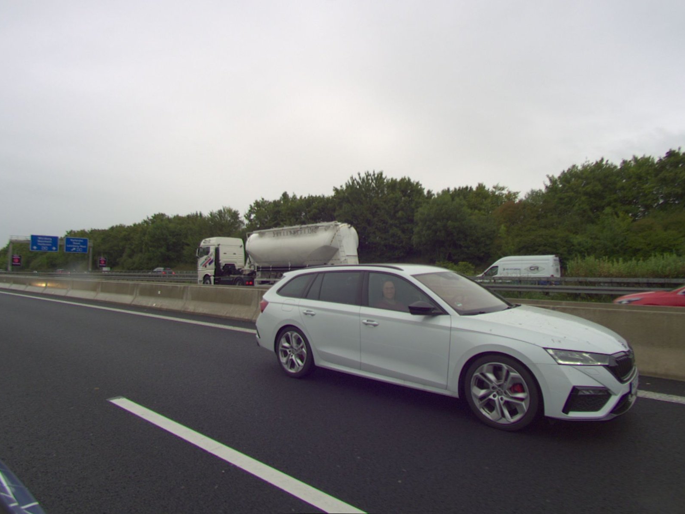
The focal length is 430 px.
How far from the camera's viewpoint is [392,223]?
174 feet

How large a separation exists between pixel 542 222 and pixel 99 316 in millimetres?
43324

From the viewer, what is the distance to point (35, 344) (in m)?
8.06

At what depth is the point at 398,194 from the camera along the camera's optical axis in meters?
55.6

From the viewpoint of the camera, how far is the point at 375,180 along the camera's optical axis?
5797 centimetres

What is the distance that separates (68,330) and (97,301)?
8.05 m

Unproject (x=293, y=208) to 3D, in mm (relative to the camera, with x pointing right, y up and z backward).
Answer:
(-7617, 7349, -66499)

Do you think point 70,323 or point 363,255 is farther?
point 363,255

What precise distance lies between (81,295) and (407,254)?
41.5 metres

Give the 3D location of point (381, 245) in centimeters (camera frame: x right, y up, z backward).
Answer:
(185, 53, -2046)

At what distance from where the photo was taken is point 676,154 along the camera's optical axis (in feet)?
135

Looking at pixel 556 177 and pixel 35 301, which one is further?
pixel 556 177

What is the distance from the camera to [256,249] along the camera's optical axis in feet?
92.5

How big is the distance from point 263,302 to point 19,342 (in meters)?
5.98

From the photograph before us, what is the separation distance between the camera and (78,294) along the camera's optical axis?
19031mm

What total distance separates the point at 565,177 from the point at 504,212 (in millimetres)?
7079

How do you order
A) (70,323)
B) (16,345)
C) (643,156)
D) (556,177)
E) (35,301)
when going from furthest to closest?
(556,177) > (643,156) > (35,301) > (70,323) > (16,345)

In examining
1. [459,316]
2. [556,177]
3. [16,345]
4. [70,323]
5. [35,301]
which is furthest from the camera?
[556,177]

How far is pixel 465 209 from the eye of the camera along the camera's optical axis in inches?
1777

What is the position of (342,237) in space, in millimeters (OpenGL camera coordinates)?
(8, 885, -20600)

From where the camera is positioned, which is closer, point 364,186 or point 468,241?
point 468,241

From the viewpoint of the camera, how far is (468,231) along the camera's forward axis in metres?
45.4

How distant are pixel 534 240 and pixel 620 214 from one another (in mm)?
12379
